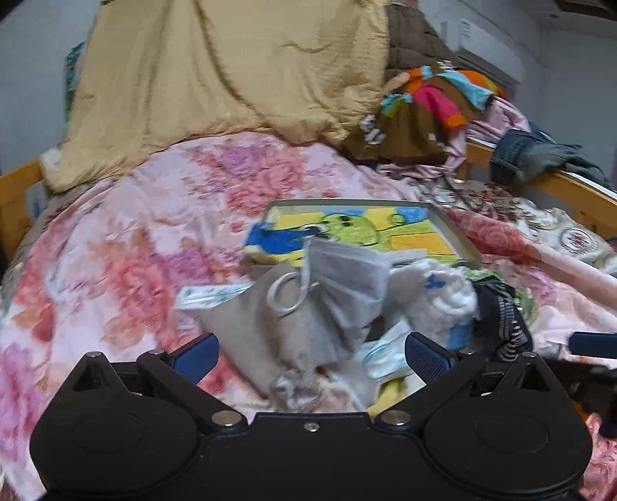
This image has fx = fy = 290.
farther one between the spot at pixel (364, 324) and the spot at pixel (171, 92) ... The spot at pixel (171, 92).
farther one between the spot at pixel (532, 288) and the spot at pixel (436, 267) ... The spot at pixel (532, 288).
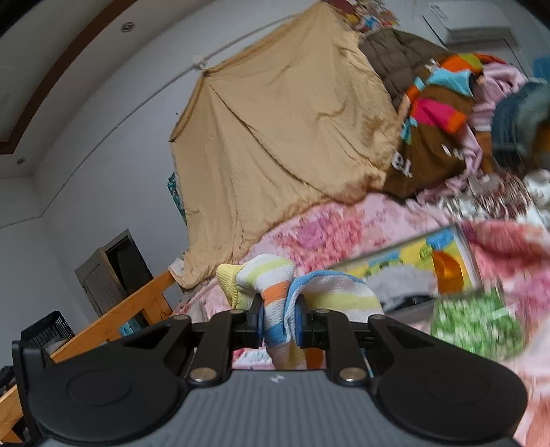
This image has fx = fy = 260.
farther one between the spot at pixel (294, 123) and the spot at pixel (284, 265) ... The spot at pixel (294, 123).
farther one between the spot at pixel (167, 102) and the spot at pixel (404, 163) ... The spot at pixel (167, 102).
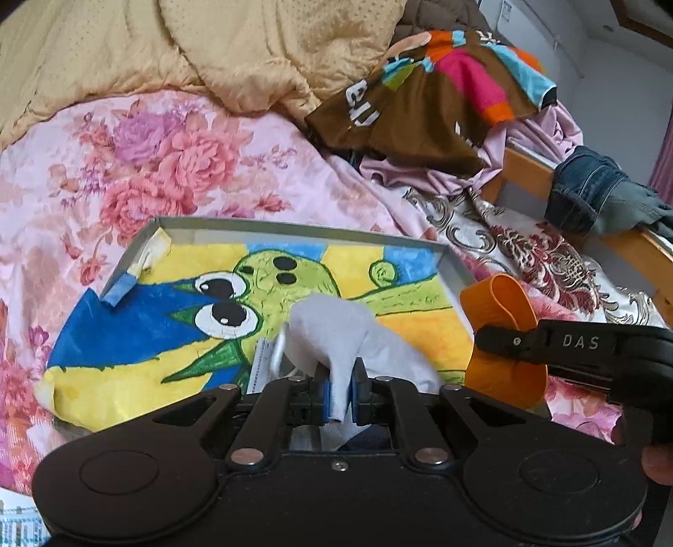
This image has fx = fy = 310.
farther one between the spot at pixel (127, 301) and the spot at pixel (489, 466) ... The spot at pixel (127, 301).
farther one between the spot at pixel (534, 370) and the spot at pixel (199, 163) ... The spot at pixel (199, 163).
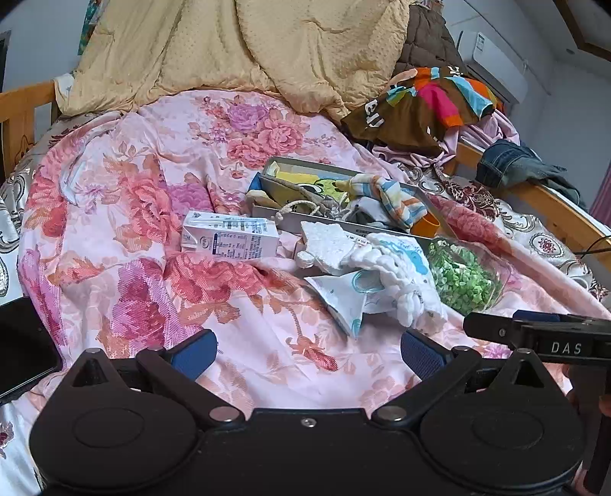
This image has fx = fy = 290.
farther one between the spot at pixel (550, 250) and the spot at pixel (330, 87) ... The spot at pixel (330, 87).
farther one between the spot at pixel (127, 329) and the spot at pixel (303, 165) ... The spot at pixel (303, 165).
